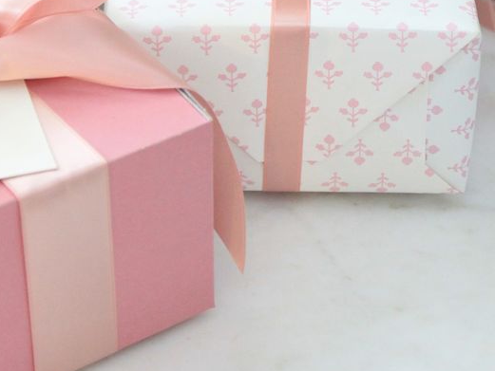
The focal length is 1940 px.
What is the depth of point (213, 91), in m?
0.858
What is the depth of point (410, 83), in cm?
84.6
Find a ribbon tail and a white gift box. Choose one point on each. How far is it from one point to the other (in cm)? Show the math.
Ribbon tail: at (113, 69), depth ≈ 79.5 cm
White gift box: at (352, 16), depth ≈ 84.7 cm
Difference across the image ≈ 10.5 cm
Depth difference = 84.7 − 79.5 = 5.2 cm
Straight-line distance = √(difference across the image² + depth difference²) = √(10.5² + 5.2²) = 11.7 cm
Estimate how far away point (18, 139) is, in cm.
76.7
